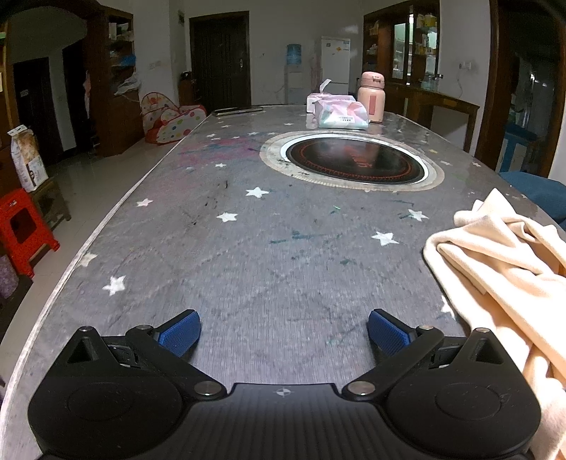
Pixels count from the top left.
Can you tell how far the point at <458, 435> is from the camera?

Roughly 35 mm

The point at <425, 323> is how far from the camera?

Roughly 153 mm

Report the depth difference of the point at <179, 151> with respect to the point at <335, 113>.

Roughly -91 mm

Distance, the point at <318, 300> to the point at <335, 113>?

Roughly 522 mm

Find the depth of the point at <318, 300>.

Roughly 173 mm

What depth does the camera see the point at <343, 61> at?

Roughly 3453 mm

